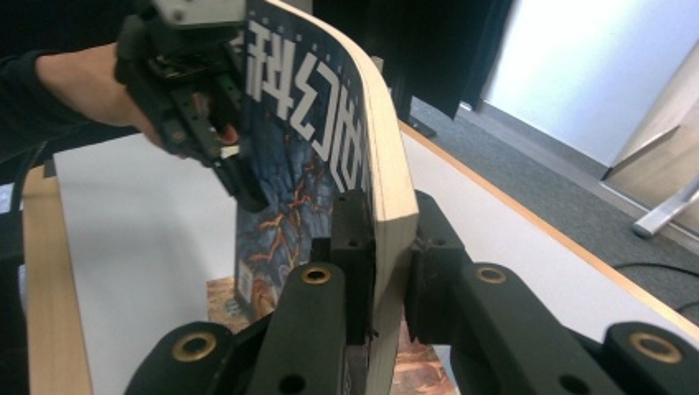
Estimate the camera's range to the surface at column 112, row 195. (Unit: feet) Format: JSON -> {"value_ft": 1.5}
Depth check: which is nearer the camera, the surface at column 653, row 139 or the surface at column 225, row 116? Format: JSON -> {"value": "surface at column 225, row 116"}
Please compare the surface at column 201, row 37 and the surface at column 671, row 224 and say which is nearer to the camera. Format: JSON -> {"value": "surface at column 201, row 37"}
From the camera, how far is the surface at column 531, row 114 in feet? Format: JSON -> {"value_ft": 6.1}
In this picture, how far from the camera is the surface at column 482, row 116 in feet? Format: JSON -> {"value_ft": 6.8}
